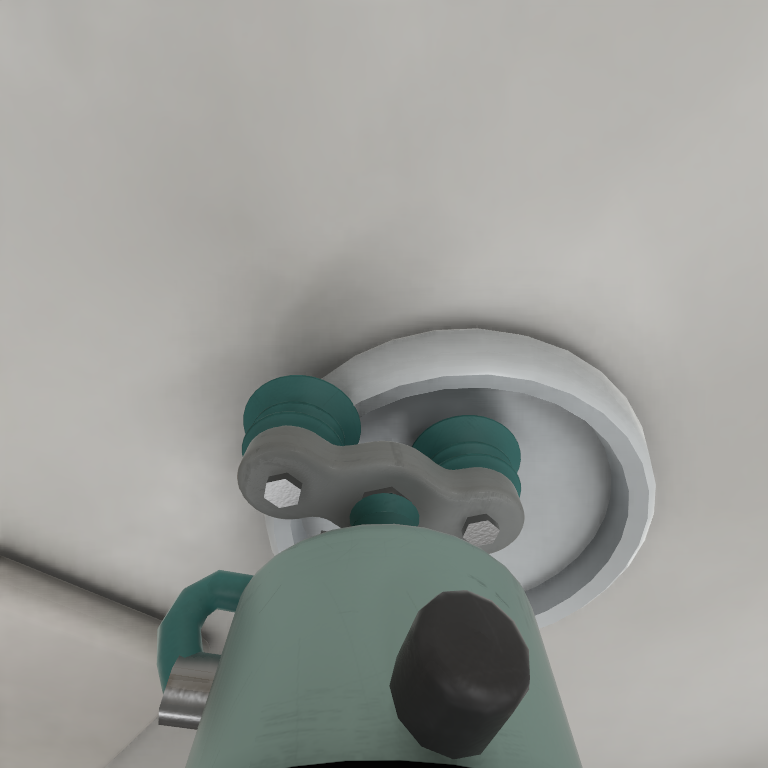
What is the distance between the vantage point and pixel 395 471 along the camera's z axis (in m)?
0.100

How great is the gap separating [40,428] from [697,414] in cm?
21.8

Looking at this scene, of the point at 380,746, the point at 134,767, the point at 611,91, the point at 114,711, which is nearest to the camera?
the point at 380,746

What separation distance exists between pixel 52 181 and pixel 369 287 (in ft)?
0.276

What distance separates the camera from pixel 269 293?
0.411 ft

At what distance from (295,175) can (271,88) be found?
19mm

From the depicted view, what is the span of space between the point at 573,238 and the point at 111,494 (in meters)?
0.176

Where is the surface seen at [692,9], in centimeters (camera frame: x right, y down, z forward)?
(6.7, -8.1, 9.5)

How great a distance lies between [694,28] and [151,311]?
150mm

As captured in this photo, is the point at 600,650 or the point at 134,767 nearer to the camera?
the point at 600,650

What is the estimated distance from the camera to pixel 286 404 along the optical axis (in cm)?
11.1

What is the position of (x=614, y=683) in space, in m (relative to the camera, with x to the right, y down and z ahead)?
(0.116, 0.151, 0.222)

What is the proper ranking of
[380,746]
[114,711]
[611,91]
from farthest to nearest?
[114,711]
[611,91]
[380,746]

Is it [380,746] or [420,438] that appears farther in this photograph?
[420,438]

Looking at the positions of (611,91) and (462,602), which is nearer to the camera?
(462,602)

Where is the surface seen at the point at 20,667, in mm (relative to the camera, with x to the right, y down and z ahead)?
(-151, 118, 183)

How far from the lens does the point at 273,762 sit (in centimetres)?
4.2

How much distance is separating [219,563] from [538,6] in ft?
0.665

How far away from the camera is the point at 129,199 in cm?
11.3

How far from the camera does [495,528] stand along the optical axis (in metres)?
0.105

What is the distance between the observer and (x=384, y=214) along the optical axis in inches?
4.53

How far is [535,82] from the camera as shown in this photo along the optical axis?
101 mm

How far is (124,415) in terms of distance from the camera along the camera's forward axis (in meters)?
0.145
